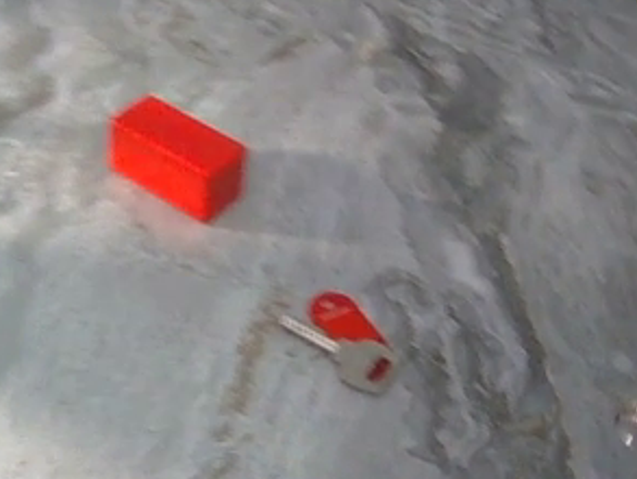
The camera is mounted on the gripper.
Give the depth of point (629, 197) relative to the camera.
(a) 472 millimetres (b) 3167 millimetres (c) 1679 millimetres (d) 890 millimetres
a

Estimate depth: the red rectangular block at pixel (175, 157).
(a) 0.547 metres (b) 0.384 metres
b

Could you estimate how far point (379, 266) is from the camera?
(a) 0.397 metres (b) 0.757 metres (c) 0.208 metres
a

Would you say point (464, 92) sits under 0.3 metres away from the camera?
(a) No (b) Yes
a

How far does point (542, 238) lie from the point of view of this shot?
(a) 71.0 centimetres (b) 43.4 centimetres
b

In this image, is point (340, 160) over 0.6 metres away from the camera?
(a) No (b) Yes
a

